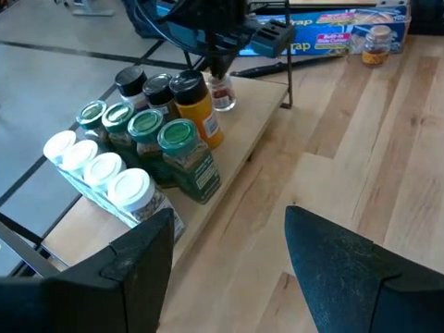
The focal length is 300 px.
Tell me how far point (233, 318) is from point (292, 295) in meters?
0.07

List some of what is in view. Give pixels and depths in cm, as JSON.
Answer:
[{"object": "shelf board", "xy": [261, 120], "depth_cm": 45.7}]

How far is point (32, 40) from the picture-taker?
3281 millimetres

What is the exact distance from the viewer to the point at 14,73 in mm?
2836

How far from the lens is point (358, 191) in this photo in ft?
1.32

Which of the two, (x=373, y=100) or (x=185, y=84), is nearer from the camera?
(x=185, y=84)

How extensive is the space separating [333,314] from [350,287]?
0.041ft

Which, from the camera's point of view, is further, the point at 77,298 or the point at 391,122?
the point at 391,122

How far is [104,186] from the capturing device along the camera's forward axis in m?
0.30

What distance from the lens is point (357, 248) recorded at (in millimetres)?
73

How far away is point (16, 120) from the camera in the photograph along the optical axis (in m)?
2.27

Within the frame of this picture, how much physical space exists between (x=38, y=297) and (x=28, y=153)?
7.715 feet

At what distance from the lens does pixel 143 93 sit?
1.289ft

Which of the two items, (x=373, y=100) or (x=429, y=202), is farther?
(x=373, y=100)

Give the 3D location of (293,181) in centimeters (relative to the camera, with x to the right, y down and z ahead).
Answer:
(10.0, 2.2, 43.2)

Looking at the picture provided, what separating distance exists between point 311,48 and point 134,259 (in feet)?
2.01

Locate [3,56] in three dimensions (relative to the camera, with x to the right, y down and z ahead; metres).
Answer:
(-2.477, -1.254, 3.183)

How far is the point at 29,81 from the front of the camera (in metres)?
2.66
